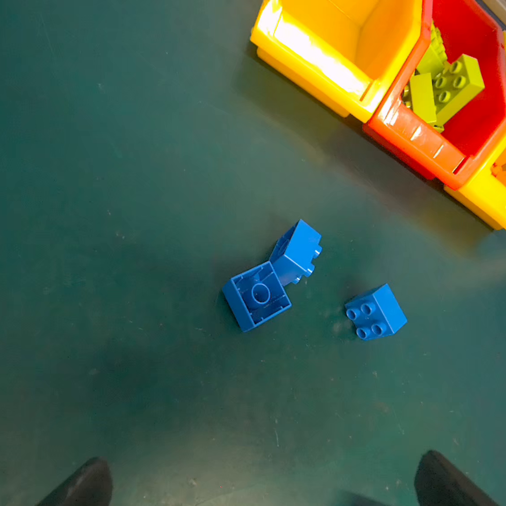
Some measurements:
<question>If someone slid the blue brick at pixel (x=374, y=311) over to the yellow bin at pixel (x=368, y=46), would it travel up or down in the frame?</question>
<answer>up</answer>
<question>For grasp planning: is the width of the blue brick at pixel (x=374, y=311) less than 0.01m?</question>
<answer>nope</answer>
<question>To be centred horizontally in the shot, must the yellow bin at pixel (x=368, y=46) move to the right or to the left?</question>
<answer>left</answer>
